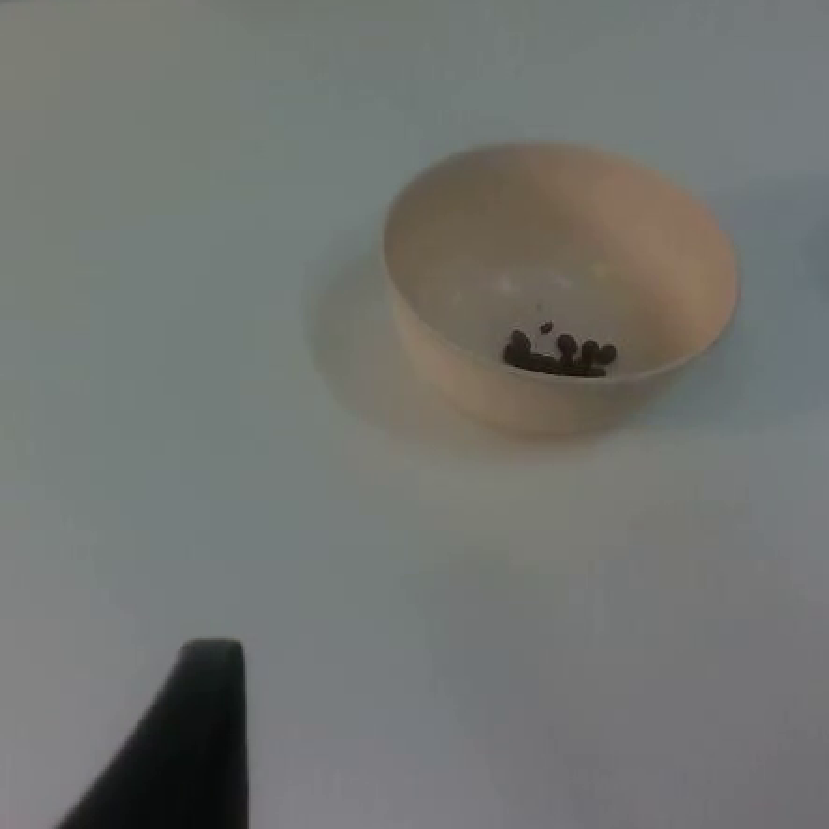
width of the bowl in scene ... 5.6 inches
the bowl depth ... 21.5 inches
